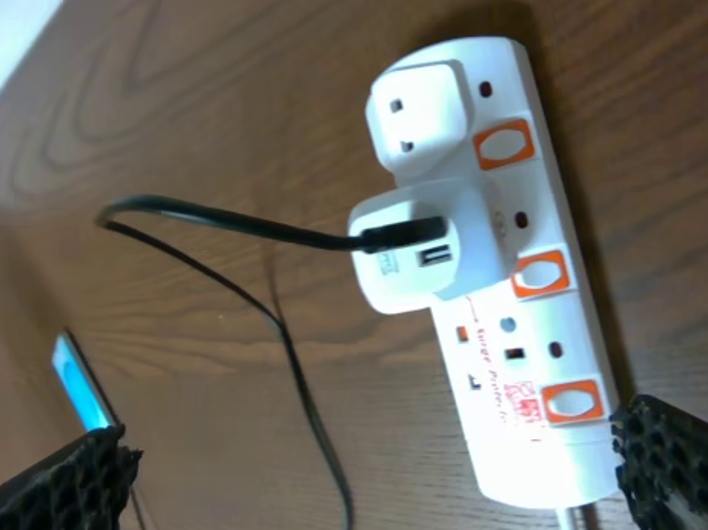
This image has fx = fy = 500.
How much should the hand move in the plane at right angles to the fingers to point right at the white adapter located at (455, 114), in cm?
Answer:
right by 4.1, up by 4.5
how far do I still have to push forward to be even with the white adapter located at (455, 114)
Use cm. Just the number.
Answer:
14.2
